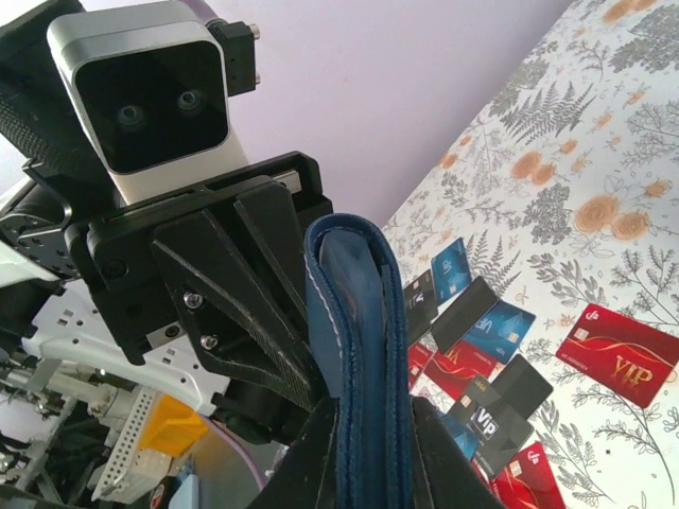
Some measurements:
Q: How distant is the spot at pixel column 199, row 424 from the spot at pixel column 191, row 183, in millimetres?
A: 821 mm.
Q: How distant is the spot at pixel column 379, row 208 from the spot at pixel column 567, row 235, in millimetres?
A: 397 mm.
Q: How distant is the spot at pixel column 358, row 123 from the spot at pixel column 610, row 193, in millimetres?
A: 414 mm.
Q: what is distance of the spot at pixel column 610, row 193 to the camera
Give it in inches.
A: 16.0 in.
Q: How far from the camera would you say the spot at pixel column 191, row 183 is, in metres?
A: 0.184 m.
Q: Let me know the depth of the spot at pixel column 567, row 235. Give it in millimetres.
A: 422 mm.
